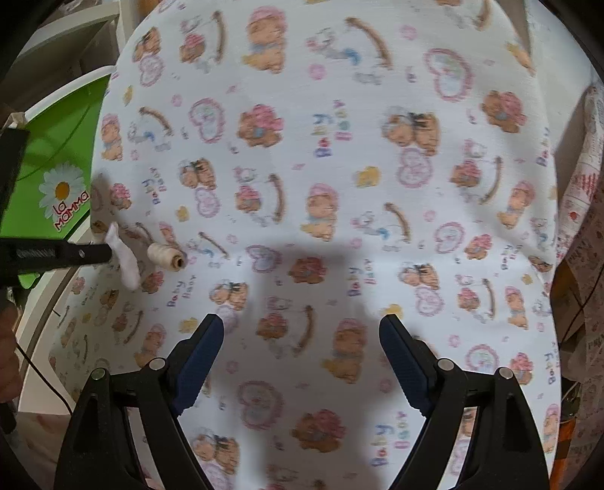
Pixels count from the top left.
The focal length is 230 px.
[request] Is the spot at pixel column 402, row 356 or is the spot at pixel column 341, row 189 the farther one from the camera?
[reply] the spot at pixel column 341, row 189
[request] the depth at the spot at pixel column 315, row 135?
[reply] approx. 13.6 centimeters
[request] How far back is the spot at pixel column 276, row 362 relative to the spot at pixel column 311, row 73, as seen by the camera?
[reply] approx. 4.4 centimeters
